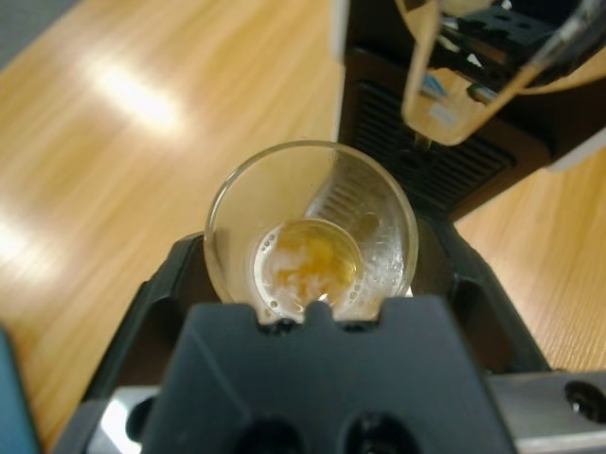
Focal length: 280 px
What's the range from the camera to pixel (68, 374)?
Answer: From the look of it, pixel (68, 374) is 187 millimetres from the camera.
How far away does pixel (15, 294) sit from the point where this was shot?
Answer: The image puts pixel (15, 294) at a depth of 199 millimetres.
How far into the scene is pixel (557, 163), counting from the camera?
Answer: The range from the camera to pixel (557, 163) is 103 millimetres.
What's the distance from my viewpoint to pixel (300, 80)?
Answer: Pixel (300, 80) has a depth from the camera of 253 millimetres.
Distance of pixel (133, 282) from the lens?
Answer: From the viewpoint of this photo, pixel (133, 282) is 204 millimetres away.
